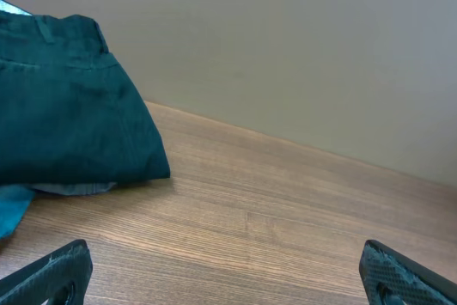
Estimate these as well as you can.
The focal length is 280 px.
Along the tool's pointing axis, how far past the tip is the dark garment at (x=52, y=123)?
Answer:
Around 18.1 cm to go.
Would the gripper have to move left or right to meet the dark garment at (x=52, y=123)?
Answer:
For the dark garment at (x=52, y=123), it's left.
